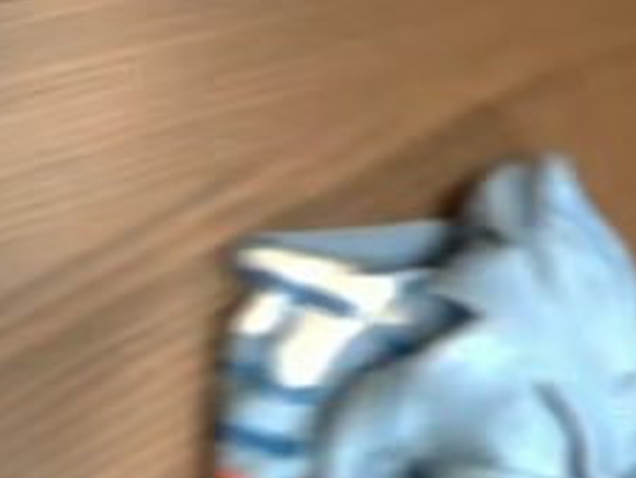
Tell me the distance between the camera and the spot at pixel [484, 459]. 34.7 cm
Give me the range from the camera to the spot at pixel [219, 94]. 36.7 cm
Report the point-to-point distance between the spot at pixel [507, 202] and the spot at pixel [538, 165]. 2.5 cm
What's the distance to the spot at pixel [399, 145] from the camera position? 39.8 cm
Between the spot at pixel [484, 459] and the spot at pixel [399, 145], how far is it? 13.5 cm
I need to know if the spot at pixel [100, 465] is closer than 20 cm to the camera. Nope
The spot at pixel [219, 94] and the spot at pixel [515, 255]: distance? 13.3 cm
